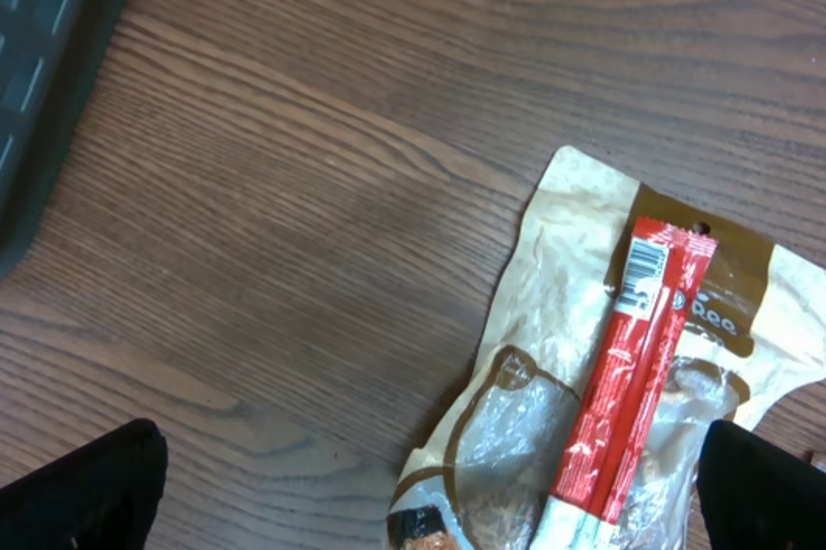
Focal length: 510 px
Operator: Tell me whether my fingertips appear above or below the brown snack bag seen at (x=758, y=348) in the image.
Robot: below
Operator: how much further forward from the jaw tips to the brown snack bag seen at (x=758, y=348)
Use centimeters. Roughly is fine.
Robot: 12 cm
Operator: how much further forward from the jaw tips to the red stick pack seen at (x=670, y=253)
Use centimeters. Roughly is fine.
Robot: 13 cm
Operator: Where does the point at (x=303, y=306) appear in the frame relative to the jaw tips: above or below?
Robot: above
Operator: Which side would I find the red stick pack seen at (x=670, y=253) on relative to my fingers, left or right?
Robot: right
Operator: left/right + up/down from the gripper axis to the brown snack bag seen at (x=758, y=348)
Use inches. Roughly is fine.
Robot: right 6 in, down 2 in
